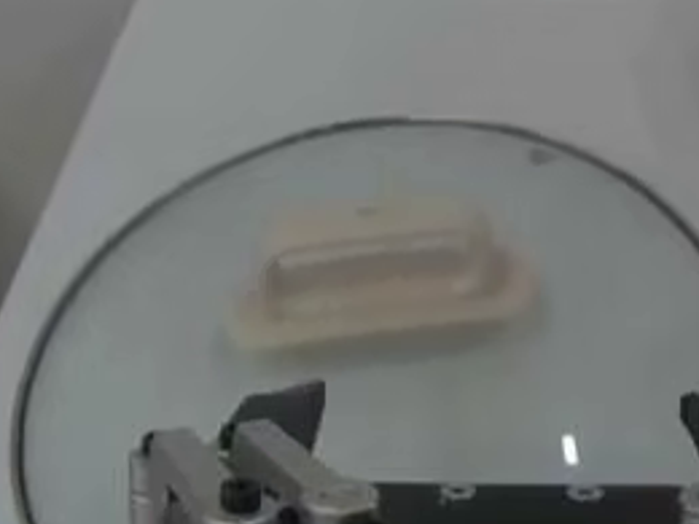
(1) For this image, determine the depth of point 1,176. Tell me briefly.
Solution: From the lens, point 1,176 is about 77.6 cm away.
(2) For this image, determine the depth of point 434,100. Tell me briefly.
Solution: From the lens, point 434,100 is about 46.9 cm away.
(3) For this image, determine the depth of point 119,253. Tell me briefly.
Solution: From the lens, point 119,253 is about 40.7 cm away.
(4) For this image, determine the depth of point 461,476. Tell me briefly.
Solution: From the lens, point 461,476 is about 30.7 cm away.
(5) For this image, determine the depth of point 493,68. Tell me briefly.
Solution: From the lens, point 493,68 is about 48.4 cm away.
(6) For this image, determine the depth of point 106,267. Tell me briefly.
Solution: From the lens, point 106,267 is about 40.1 cm away.
